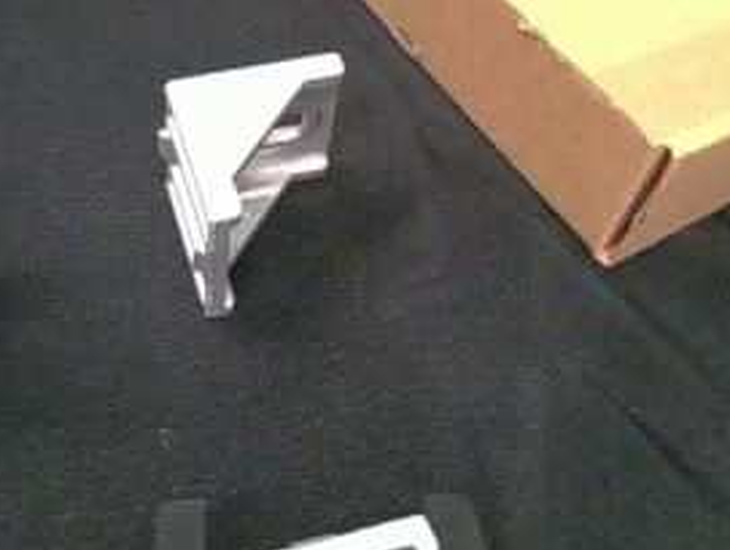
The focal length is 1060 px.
Operator: What depth would a depth sensor at the camera report for the spot at pixel (634, 141)? (in cm) Digits only.
Robot: 23.0
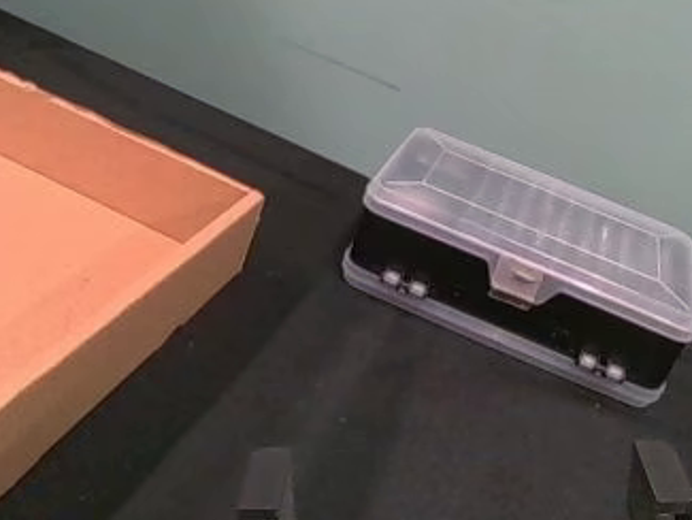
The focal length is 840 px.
Operator: What depth would a depth sensor at the camera report for the spot at pixel (154, 131)? (in cm) Digits only.
Robot: 45.6
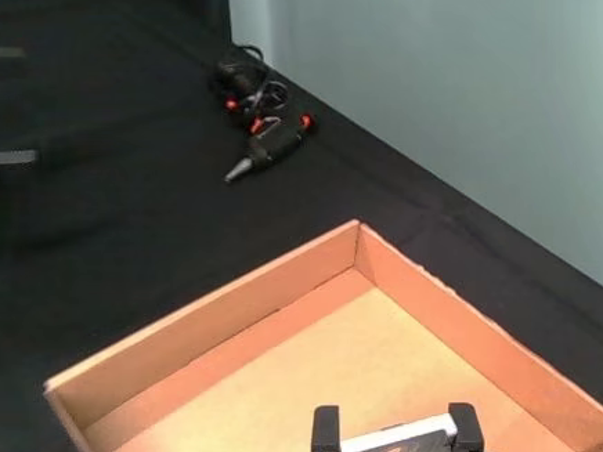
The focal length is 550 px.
Operator: What depth would a depth sensor at the camera report for the spot at pixel (228, 98)? (in cm) Digits only.
Robot: 52.3
